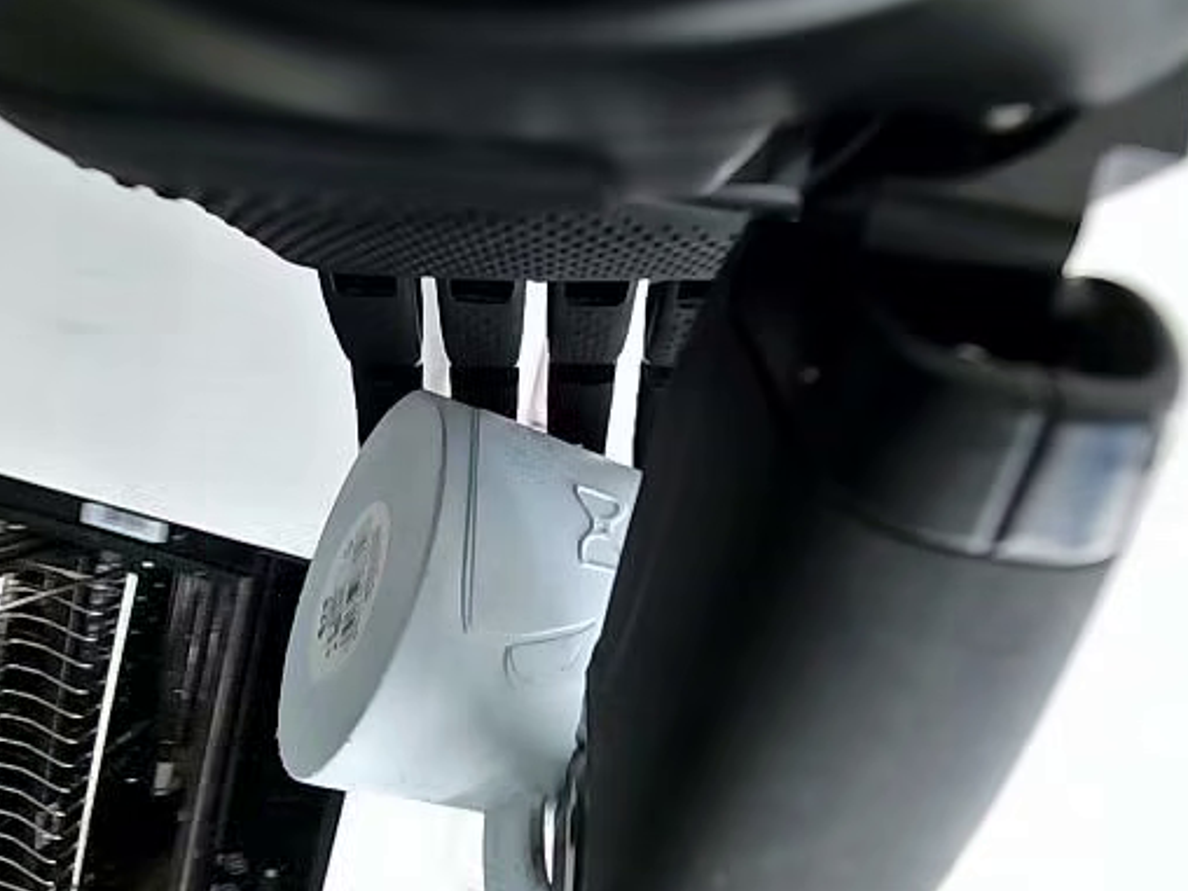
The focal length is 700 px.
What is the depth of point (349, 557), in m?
0.129
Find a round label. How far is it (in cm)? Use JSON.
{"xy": [351, 578], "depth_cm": 12.5}
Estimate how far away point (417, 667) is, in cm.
10.3
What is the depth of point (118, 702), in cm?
52.8
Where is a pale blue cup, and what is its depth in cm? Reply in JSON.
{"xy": [492, 588], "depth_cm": 10.8}
